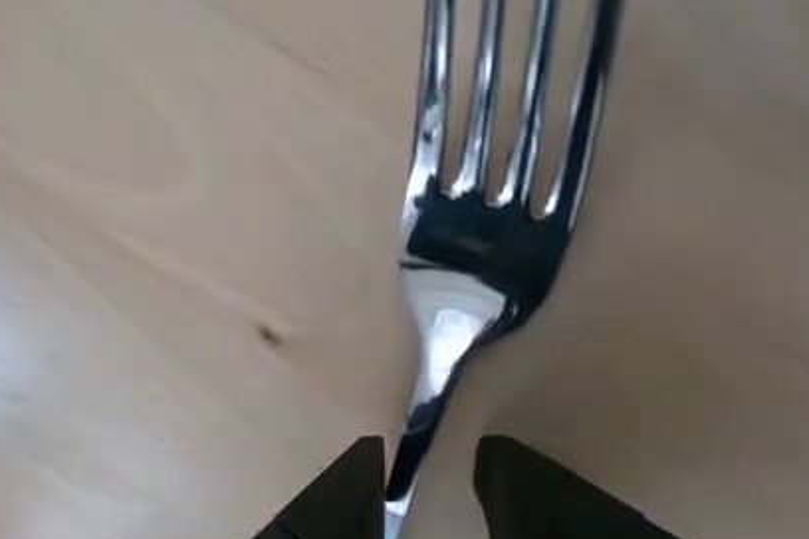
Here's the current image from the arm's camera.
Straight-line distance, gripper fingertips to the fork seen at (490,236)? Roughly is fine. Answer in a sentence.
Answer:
The fork seen at (490,236) lies roughly 4 centimetres from the fingertips.
